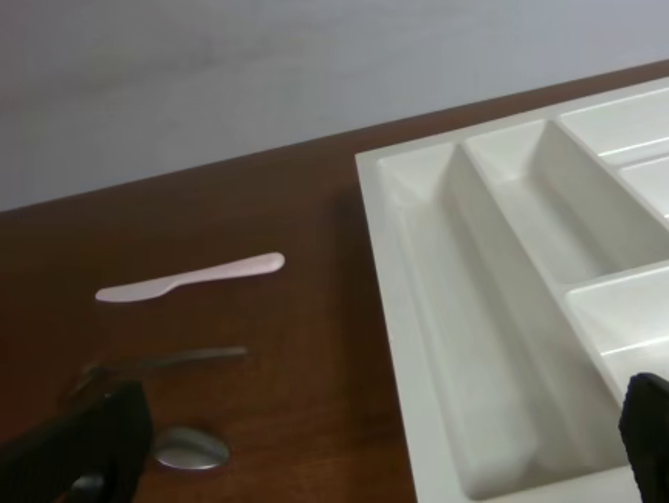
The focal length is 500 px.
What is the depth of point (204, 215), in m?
0.515
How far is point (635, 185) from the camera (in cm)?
36.0
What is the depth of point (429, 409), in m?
0.225
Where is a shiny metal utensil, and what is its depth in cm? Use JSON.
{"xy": [188, 449], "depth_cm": 28.1}
